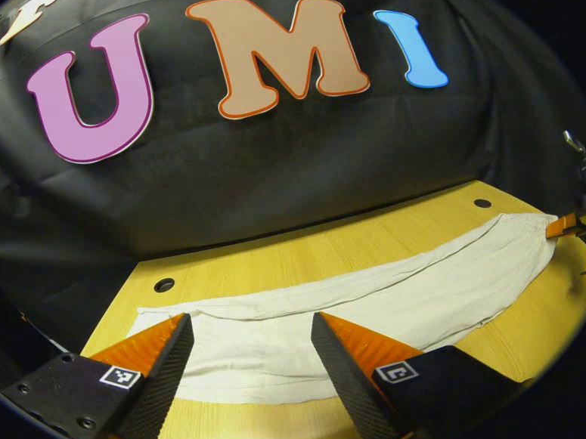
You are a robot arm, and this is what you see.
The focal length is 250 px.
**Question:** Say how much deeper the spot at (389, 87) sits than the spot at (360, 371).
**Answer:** 36.3 cm

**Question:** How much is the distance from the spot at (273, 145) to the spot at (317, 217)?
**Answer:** 23.0 cm

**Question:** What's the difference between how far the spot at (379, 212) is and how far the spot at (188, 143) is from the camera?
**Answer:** 26.0 cm

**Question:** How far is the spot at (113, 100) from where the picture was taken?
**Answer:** 29.3 cm

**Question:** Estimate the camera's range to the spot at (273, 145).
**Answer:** 45.6 cm

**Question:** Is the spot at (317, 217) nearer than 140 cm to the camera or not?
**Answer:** Yes

